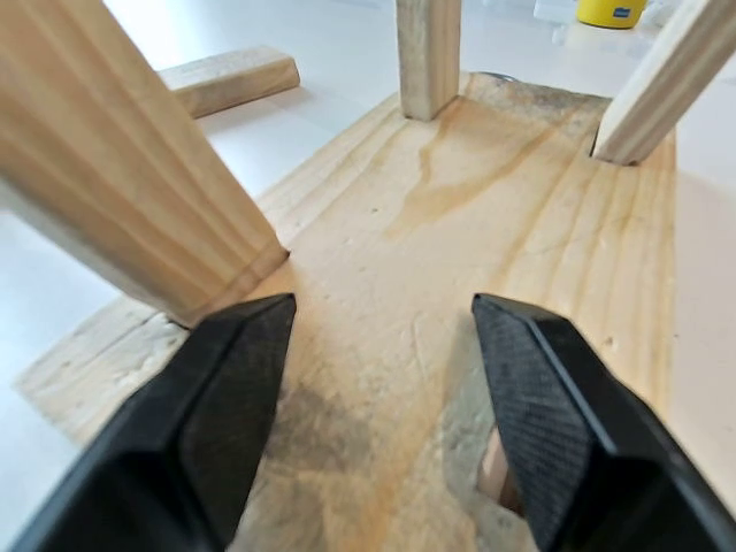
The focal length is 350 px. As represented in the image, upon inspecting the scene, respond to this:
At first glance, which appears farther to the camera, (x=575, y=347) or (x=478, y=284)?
(x=478, y=284)

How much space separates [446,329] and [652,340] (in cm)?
5.7

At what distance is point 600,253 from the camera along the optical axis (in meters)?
0.118

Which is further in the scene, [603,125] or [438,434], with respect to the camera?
[603,125]

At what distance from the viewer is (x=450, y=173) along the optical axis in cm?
15.1

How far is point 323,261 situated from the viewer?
0.391 ft

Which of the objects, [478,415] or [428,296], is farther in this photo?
[428,296]

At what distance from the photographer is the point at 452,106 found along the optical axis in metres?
0.190

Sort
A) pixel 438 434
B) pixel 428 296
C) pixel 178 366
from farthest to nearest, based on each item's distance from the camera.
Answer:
pixel 428 296 > pixel 438 434 > pixel 178 366

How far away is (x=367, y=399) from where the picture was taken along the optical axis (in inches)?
3.47

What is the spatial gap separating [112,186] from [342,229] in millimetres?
68

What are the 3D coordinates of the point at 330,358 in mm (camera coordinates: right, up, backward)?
(-12, -18, -98)

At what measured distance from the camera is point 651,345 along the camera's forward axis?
0.097m

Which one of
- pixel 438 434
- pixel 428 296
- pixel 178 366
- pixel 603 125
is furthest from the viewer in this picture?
pixel 603 125

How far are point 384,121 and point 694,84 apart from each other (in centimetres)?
12.7

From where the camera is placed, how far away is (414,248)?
124 millimetres

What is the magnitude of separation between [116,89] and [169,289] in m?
0.046

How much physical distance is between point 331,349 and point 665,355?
9.2 centimetres

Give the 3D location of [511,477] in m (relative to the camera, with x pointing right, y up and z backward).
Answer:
(0.029, -0.038, -0.072)

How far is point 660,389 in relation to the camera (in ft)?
0.296

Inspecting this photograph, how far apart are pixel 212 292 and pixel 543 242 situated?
111mm

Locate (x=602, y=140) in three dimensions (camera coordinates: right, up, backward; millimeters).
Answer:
(100, 66, -153)

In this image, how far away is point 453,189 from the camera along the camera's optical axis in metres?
0.144
